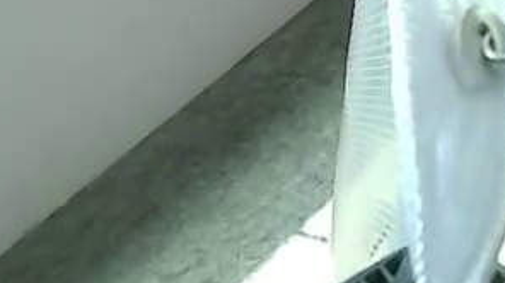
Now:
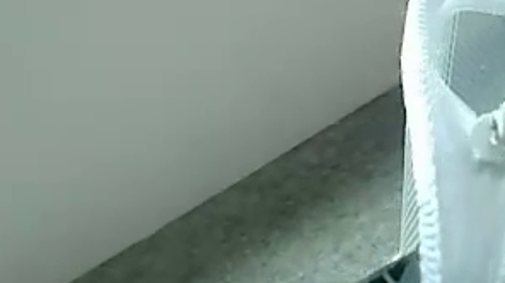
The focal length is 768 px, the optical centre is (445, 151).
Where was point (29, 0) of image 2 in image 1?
out of view
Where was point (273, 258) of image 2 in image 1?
[232, 188]
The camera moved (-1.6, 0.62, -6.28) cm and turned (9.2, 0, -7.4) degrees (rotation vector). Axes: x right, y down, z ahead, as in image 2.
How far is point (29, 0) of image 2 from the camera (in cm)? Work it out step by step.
Match in image 1: out of view, so can't triangulate
Depth ~ 43.2 cm
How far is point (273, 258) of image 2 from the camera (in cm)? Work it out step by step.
Match in image 1: (232, 188)
Lens distortion: small
With the camera's turn undone = (232, 188) rotated by (-9.2, 0, 7.4) degrees = (217, 285)
Shift in x = 217 - 273 = -56 px
Pixels from centre = 217 - 445 = -228 px
Depth = (focal length * move right - pixels from centre * move ahead) / shift = (768 * (-1.6) - (-228) * (-6.28)) / (-56) = (-1228.8 - 1431.84) / (-56) = -2660.64 / (-56) = 47.5 cm
